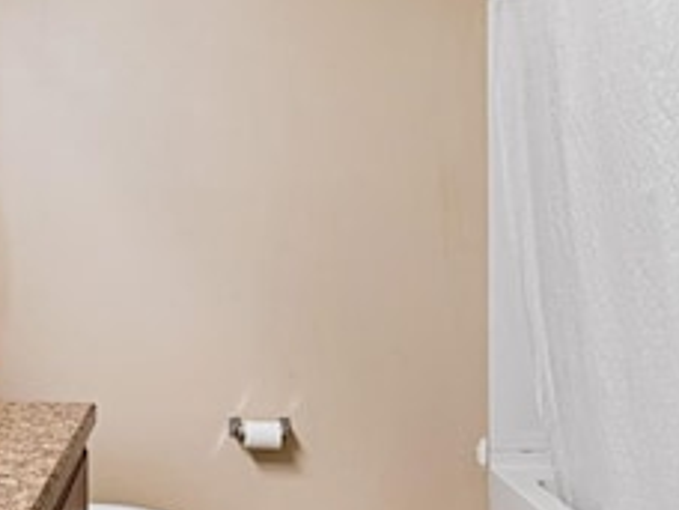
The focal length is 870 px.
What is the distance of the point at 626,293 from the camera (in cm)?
198

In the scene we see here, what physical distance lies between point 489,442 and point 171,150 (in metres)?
1.28

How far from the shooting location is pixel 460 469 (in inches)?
107

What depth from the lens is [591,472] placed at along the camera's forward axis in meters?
2.19

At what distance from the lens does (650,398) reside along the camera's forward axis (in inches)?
75.1

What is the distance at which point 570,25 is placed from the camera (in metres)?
2.18

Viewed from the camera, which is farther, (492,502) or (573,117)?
(492,502)

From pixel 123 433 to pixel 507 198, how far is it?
132 centimetres

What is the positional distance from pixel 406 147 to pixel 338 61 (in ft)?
1.08

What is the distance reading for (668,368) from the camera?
6.04ft

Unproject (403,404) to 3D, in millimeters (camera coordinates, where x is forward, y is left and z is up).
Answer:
(2691, -169, -440)

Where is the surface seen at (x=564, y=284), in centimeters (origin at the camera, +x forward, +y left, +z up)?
(229, -53, -7)

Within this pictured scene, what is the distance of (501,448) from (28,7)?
192 centimetres

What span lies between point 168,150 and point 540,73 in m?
1.05

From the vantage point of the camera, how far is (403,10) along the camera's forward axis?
2.65 metres

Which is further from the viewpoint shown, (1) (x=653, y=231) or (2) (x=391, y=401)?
(2) (x=391, y=401)

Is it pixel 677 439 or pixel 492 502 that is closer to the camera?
pixel 677 439

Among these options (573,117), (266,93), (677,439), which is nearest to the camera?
(677,439)

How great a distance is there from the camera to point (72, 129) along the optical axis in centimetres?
250

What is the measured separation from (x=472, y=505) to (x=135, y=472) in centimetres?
101

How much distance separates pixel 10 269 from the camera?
2.49 m

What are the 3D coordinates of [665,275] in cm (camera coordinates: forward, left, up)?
(184, -62, -4)

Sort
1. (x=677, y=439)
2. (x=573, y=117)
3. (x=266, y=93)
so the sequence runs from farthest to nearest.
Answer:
1. (x=266, y=93)
2. (x=573, y=117)
3. (x=677, y=439)
